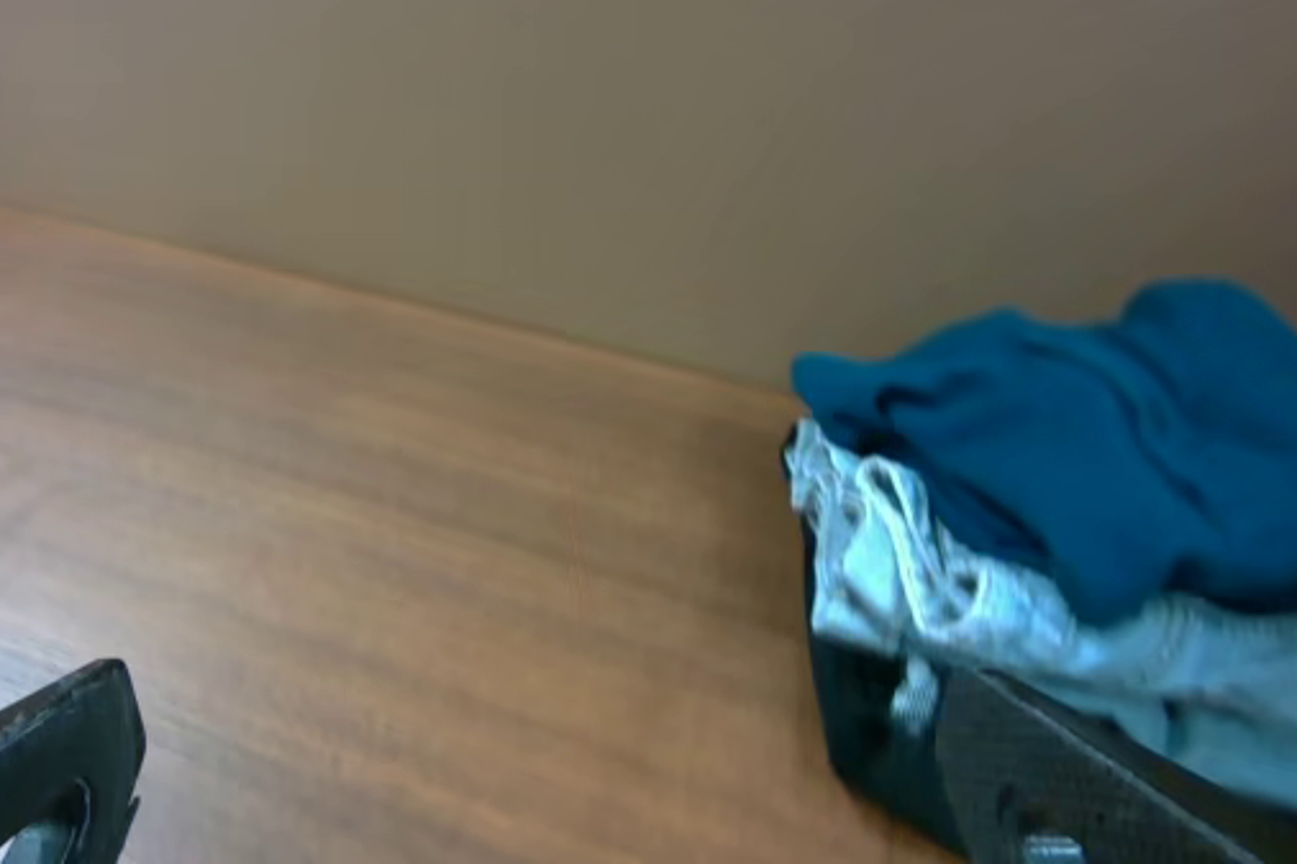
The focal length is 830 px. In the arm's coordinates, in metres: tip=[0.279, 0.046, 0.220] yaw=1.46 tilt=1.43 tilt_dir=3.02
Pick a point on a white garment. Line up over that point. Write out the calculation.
White garment: at (1241, 693)
Spot straight below the gripper: below the picture
Offset right in the picture: about 0.280 m
Offset up in the picture: about 0.148 m
Picture right, in the arm's axes = (cos(yaw), sin(yaw)) = (cos(1.46), sin(1.46)) = (0.111, 0.994)
Picture up, in the arm's axes = (-sin(yaw), cos(yaw)) = (-0.994, 0.111)
Move = offset right * picture right + offset up * picture up = 0.280 * (0.111, 0.994) + 0.148 * (-0.994, 0.111) = (-0.116, 0.295) m
Target = tip + move = (0.279, 0.046) + (-0.116, 0.295) = (0.163, 0.341) m
Distance to move = sqrt((-0.116)^2 + 0.295^2) = 0.317 m
Lined up before moving (within 0.02 m)? 0.317 >= 0.02, so no
